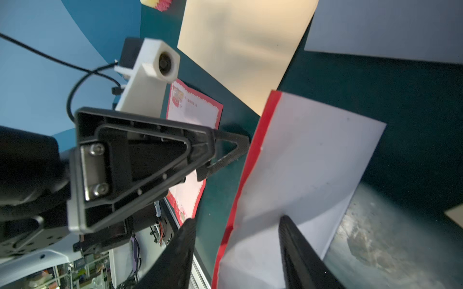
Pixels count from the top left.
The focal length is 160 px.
In the plane at right angles to the fingers, the tool must move to align with the paper near (240, 37) by 0.8 centimetres to the right and 9.9 centimetres up.
Measured along the approach axis, the fingertips are short of the paper near (240, 37) by 14.7 centimetres.
